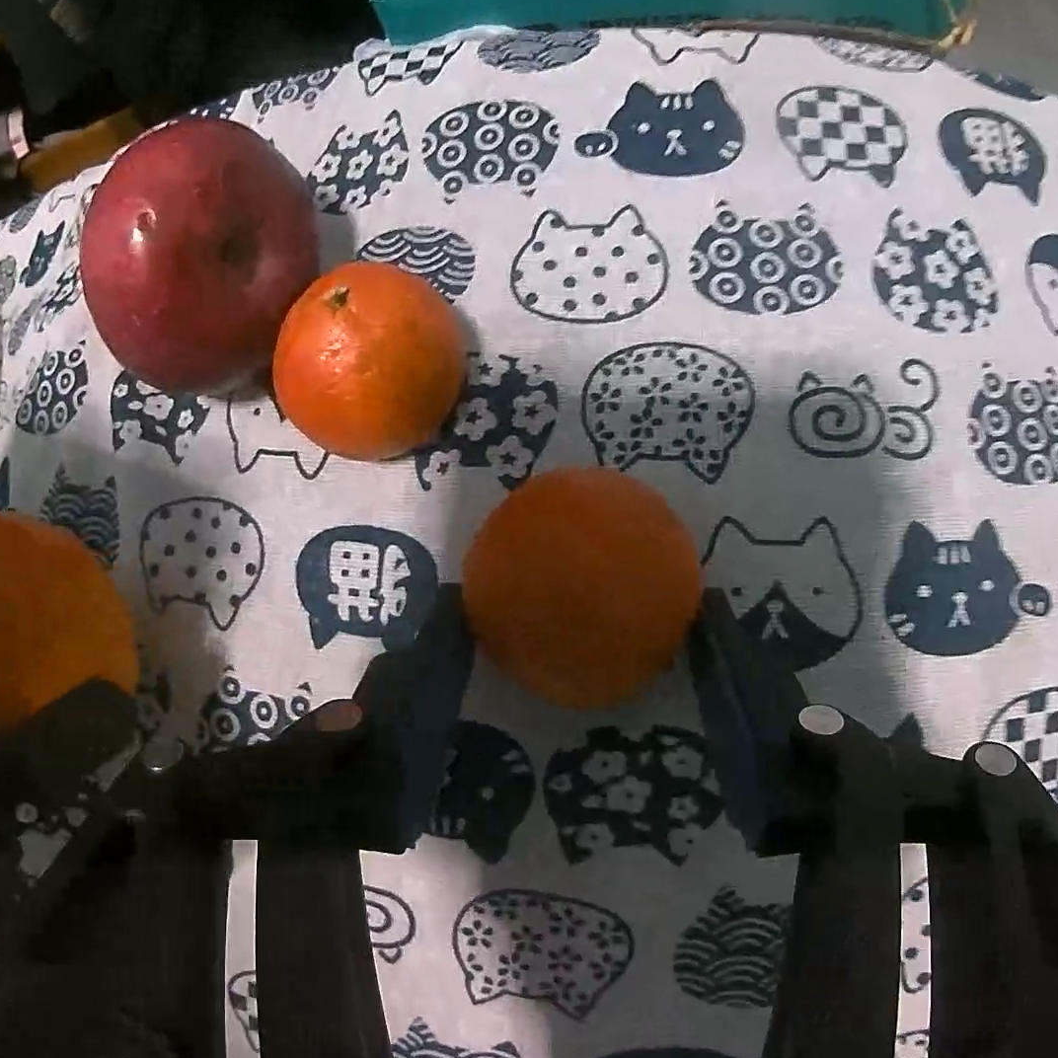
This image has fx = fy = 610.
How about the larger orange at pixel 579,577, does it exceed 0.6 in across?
Yep
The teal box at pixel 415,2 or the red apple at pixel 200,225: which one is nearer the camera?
The red apple is the nearer one.
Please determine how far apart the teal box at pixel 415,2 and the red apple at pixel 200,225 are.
About 23.8 cm apart.
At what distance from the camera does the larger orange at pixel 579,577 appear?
That's 9.8 cm.
